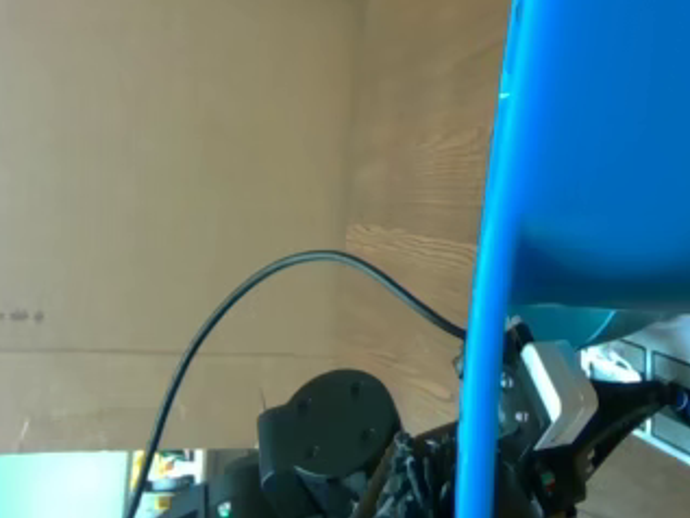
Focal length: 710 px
Looking at the tan cardboard box at 101,157 and the spot at 436,236, what sits nearer the lens is the spot at 436,236.
Looking at the spot at 436,299 and the spot at 77,438, what sits nearer the lens is the spot at 436,299.
Looking at the spot at 29,368 and the spot at 199,514, what sits nearer the lens is the spot at 199,514.
The distance from the camera to the spot at 107,122 is 42.5 in.
